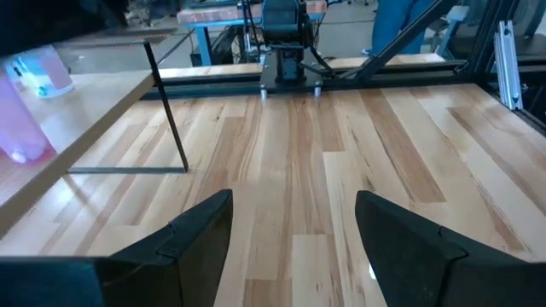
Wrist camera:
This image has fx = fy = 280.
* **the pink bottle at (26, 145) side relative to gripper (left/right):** Left.
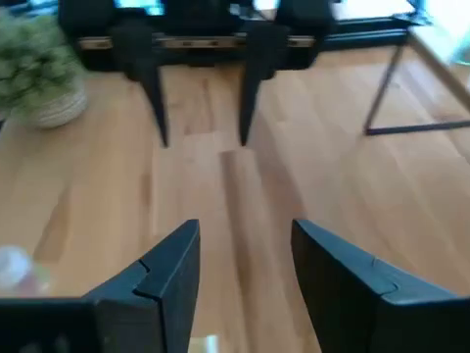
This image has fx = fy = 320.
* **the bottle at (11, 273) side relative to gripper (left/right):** Left.
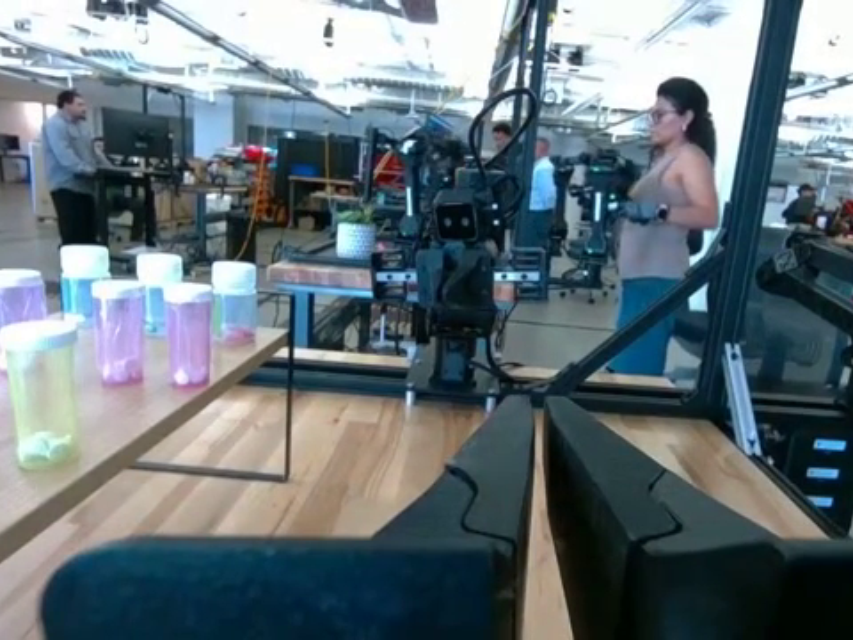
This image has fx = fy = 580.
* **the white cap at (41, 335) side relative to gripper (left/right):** Left.
